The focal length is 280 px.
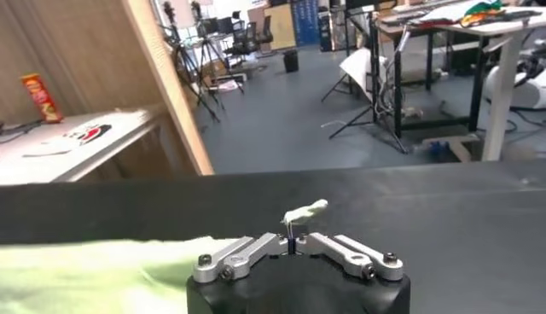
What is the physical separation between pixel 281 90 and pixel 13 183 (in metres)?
3.57

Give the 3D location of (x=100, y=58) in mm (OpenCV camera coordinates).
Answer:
(-809, -480, 1293)

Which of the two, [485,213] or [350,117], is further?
[350,117]

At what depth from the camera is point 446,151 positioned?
1776 millimetres

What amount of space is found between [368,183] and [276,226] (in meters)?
0.14

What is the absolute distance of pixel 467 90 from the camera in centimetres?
263.6

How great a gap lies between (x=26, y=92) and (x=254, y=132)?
5.660 ft

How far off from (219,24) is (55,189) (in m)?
6.17

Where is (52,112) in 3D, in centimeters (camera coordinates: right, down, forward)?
(-99.1, -22.1, 124.2)

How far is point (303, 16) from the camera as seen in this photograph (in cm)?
687.9

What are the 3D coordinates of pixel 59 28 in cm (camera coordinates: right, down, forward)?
(-94.9, -58.7, 122.7)

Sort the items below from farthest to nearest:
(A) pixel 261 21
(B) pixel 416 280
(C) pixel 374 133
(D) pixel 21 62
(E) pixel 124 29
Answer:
1. (A) pixel 261 21
2. (C) pixel 374 133
3. (D) pixel 21 62
4. (E) pixel 124 29
5. (B) pixel 416 280

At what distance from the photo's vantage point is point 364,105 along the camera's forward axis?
2836 millimetres

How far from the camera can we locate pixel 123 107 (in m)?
1.41

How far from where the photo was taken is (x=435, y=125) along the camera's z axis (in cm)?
206.0

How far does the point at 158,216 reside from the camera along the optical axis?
16.47 inches

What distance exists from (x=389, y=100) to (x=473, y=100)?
63.1cm

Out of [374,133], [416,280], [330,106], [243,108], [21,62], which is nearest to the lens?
[416,280]

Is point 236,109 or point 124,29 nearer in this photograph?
point 124,29

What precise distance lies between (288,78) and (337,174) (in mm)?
4279

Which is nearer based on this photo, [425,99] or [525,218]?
[525,218]

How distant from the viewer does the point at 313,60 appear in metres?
5.37

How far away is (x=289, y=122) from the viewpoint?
284.3 cm
